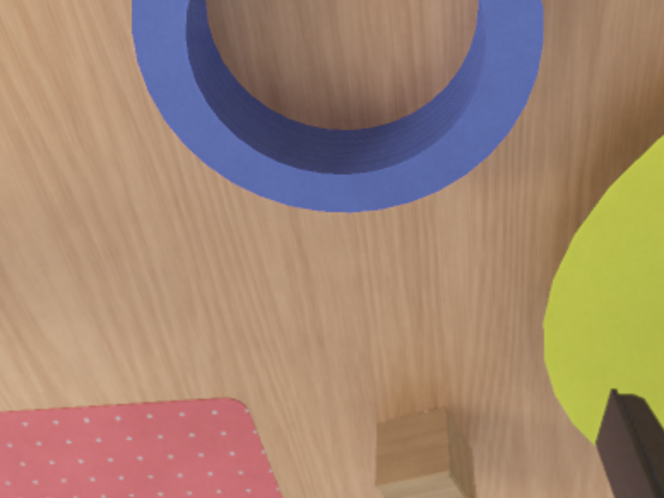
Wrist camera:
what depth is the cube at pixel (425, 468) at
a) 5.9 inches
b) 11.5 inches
b) 11.5 inches
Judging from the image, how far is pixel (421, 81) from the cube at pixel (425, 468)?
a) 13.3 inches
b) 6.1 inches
b) 6.1 inches
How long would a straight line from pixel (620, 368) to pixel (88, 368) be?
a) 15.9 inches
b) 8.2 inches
b) 8.2 inches
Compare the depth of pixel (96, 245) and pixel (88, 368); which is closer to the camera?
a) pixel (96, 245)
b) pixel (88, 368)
a) pixel (96, 245)
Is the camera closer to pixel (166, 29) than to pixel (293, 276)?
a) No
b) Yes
b) Yes
